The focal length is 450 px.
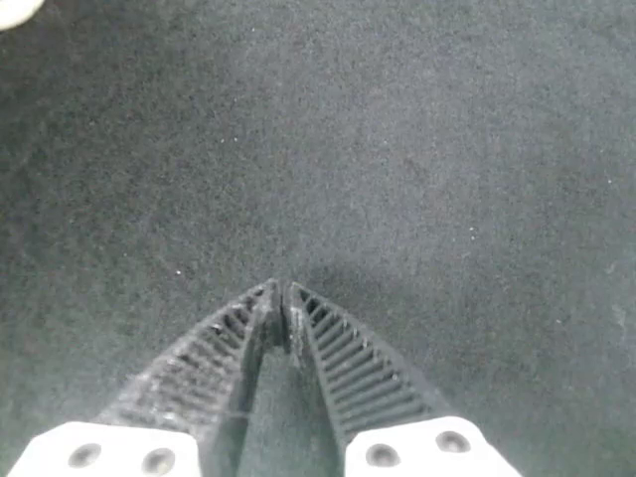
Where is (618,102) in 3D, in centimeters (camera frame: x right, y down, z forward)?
(10.7, -4.5, 15.8)

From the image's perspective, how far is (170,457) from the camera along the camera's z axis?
0.239 feet

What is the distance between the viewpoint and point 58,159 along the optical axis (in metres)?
0.140

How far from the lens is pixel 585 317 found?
5.72 inches

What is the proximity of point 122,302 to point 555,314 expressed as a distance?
135mm

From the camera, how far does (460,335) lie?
14.2cm

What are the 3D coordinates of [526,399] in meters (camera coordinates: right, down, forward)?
(0.066, 0.052, 0.140)

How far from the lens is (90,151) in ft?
0.464

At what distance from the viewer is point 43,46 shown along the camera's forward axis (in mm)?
146

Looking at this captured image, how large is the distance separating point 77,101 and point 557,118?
0.159m

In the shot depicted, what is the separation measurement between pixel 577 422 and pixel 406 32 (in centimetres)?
13.8

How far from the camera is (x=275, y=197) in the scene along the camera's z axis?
144 millimetres

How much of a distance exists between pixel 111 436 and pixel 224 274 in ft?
0.222

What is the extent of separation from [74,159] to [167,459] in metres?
0.103

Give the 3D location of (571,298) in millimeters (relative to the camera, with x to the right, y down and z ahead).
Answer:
(84, 21, 146)

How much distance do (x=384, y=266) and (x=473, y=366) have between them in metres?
0.041

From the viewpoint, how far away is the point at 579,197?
5.96 inches

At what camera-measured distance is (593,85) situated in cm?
15.8
